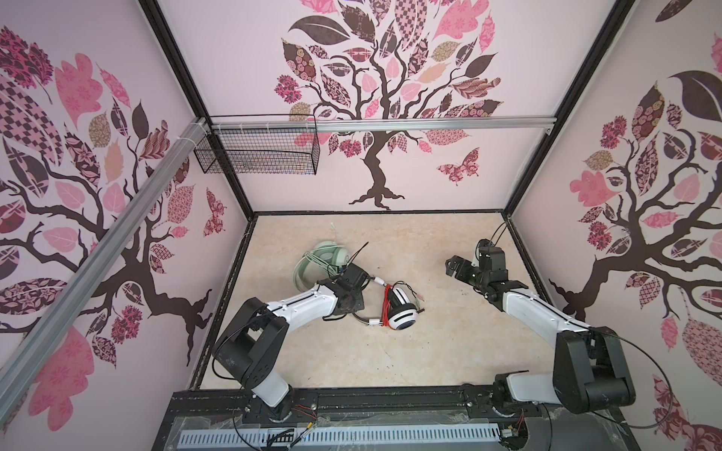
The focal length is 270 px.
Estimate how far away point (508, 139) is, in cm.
102.5
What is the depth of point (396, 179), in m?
1.17
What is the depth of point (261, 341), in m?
0.45
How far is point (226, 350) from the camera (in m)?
0.46
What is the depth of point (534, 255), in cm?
111.8
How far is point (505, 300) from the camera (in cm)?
62.8
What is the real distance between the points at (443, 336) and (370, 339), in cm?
23.6
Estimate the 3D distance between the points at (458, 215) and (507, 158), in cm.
30.0
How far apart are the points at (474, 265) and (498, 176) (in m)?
0.54
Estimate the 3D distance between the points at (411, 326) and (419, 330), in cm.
3.3
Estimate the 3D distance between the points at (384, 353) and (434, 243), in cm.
49.1
